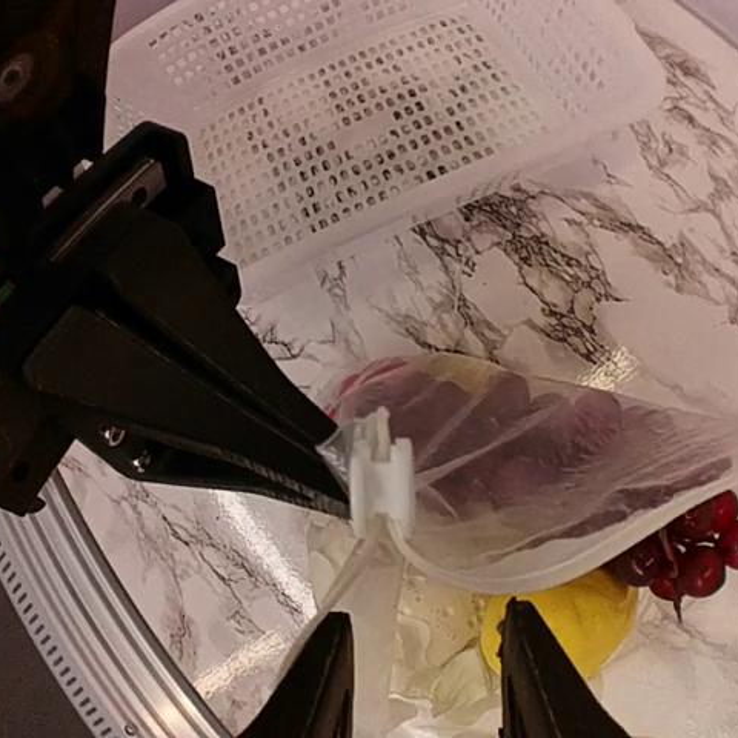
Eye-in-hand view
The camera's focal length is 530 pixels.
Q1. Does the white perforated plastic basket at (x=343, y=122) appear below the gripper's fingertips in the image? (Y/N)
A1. N.

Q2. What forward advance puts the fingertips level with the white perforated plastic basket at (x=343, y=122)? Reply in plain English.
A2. Roughly 37.7 cm.

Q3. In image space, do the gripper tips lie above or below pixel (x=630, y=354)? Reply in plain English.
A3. The gripper tips appear below pixel (x=630, y=354) in the camera image.

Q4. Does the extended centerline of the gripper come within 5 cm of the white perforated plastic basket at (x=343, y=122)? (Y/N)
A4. N

